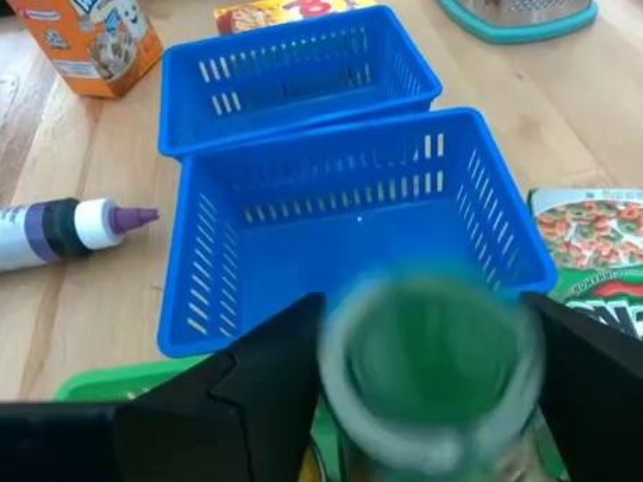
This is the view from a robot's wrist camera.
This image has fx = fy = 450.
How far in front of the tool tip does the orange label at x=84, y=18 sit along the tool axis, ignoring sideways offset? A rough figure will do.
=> 25 centimeters.
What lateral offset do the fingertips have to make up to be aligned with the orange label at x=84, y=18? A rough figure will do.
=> Left by 22 centimeters.
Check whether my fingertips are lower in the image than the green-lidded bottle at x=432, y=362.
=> No.
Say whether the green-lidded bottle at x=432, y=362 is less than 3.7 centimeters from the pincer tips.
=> Yes.
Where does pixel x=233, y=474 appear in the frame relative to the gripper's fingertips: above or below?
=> Below.
